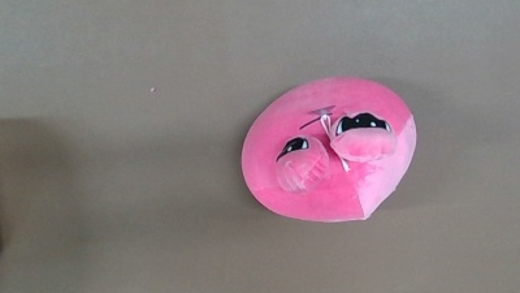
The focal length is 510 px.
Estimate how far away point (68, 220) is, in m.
0.634
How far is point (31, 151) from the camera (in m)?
0.622
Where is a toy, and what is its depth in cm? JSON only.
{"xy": [328, 150], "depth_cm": 45.2}
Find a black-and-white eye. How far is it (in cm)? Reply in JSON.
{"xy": [365, 120], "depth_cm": 44.7}
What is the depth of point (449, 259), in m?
0.625
